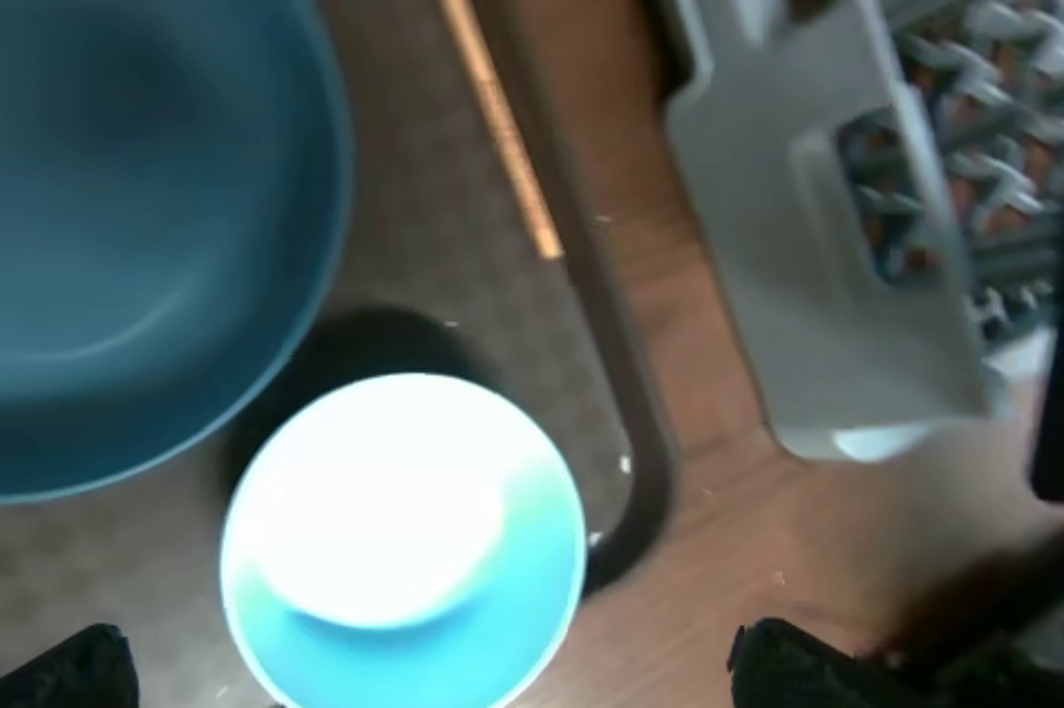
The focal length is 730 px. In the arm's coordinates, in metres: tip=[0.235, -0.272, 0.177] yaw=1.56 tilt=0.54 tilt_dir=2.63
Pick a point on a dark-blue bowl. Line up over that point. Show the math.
Dark-blue bowl: pixel (30, 179)
Spot straight below the gripper: (293, 499)
Error right in the picture ≈ -0.089 m
Error up in the picture ≈ 0.109 m
Picture right, in the arm's axes = (cos(yaw), sin(yaw)) = (cos(1.56), sin(1.56)) = (0.011, 1.000)
Picture up, in the arm's axes = (-sin(yaw), cos(yaw)) = (-1.000, 0.011)
Move = error right × picture right + error up × picture up = -0.089 × (0.011, 1.000) + 0.109 × (-1.000, 0.011) = (-0.110, -0.088) m
Target = tip + move = (0.235, -0.272) + (-0.110, -0.088) = (0.125, -0.360) m
Distance to move = √((-0.110)² + (-0.088)²) = 0.141 m
Lined up before the move (within 0.02 m)? 0.141 ≥ 0.02, so no
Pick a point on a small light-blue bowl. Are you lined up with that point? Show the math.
Small light-blue bowl: pixel (407, 682)
Spot straight below the gripper: (293, 499)
Error right in the picture ≈ 0.039 m
Error up in the picture ≈ -0.065 m
Picture right, in the arm's axes = (cos(yaw), sin(yaw)) = (cos(1.56), sin(1.56)) = (0.011, 1.000)
Picture up, in the arm's axes = (-sin(yaw), cos(yaw)) = (-1.000, 0.011)
Move = error right × picture right + error up × picture up = 0.039 × (0.011, 1.000) + (-0.065) × (-1.000, 0.011) = (0.065, 0.038) m
Target = tip + move = (0.235, -0.272) + (0.065, 0.038) = (0.300, -0.234) m
Distance to move = √(0.065² + 0.038²) = 0.075 m
Lined up (within 0.02 m)? 0.075 ≥ 0.02, so no
